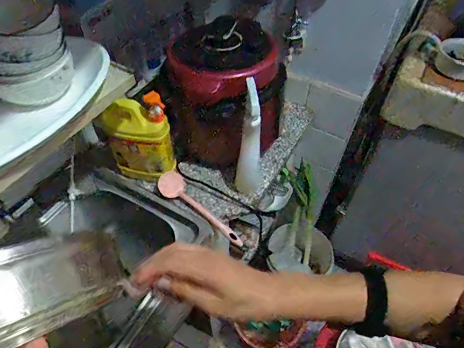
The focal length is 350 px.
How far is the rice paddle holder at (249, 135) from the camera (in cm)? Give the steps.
Edge pixels: (253, 77), (240, 193)
Real size ≈ 25.2 cm
Size in the image = √((253 − 240)² + (193 − 77)²) = 117 px
Depth = focal length × real size ÷ size in the image = 350 × 25.2 ÷ 117 = 75.4 cm
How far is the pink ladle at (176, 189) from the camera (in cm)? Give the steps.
Edge pixels: (165, 172), (239, 246)
Real size ≈ 24.5 cm
Size in the image = √((239 − 165)² + (246 − 172)²) = 105 px
Depth = focal length × real size ÷ size in the image = 350 × 24.5 ÷ 105 = 81.7 cm
